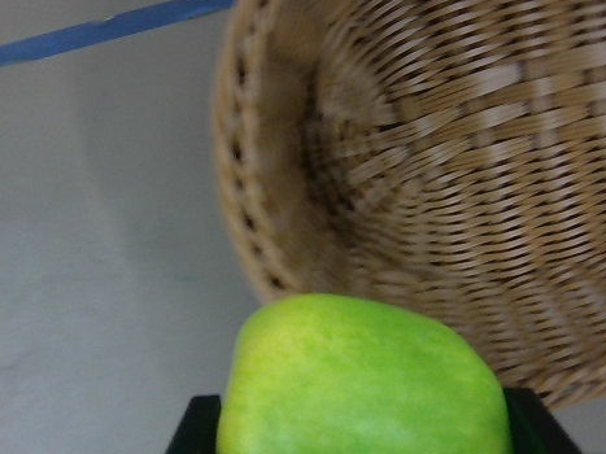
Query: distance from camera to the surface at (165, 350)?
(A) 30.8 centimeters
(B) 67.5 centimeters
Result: A
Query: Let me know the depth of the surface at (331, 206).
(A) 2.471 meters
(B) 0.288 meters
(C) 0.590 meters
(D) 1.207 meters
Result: B
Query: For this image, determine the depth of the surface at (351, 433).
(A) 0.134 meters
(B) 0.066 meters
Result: A
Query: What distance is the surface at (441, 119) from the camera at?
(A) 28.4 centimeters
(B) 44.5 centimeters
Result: A
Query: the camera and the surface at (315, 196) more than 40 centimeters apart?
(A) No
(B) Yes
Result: A
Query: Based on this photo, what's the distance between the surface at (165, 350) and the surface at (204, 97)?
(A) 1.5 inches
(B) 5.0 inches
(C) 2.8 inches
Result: B
